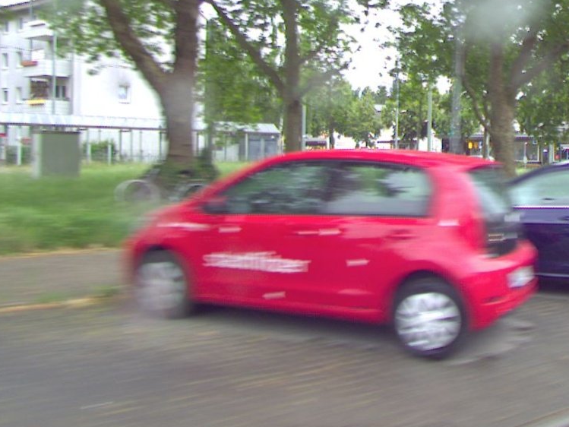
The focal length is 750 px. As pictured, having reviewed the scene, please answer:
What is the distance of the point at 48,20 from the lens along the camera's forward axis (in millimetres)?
25487

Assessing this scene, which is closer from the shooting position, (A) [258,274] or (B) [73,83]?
(A) [258,274]

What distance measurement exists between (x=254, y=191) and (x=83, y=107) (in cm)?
5109

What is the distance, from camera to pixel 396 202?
574cm

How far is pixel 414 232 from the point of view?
549cm

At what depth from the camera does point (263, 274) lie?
20.1 feet

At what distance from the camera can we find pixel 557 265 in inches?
300

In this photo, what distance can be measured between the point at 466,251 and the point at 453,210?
0.99ft

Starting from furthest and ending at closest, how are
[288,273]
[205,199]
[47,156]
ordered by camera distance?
1. [47,156]
2. [205,199]
3. [288,273]

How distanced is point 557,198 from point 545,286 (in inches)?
40.0

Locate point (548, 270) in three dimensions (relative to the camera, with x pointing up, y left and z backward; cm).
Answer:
(-59, -278, -769)

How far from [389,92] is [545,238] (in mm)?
18769

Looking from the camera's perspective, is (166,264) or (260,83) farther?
(260,83)

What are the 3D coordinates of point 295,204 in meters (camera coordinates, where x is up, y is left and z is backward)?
(0.07, -0.10, -6.10)

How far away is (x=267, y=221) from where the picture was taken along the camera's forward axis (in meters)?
6.10

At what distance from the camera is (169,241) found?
6.51m

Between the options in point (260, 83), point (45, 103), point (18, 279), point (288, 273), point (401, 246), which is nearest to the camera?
point (401, 246)

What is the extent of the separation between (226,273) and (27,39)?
57951 mm

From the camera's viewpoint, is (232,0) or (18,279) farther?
(232,0)

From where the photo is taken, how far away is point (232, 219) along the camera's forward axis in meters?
6.27

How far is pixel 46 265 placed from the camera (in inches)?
350

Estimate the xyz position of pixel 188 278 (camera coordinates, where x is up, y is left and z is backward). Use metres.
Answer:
(-0.52, 0.77, -6.54)

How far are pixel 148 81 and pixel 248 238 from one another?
8982 mm
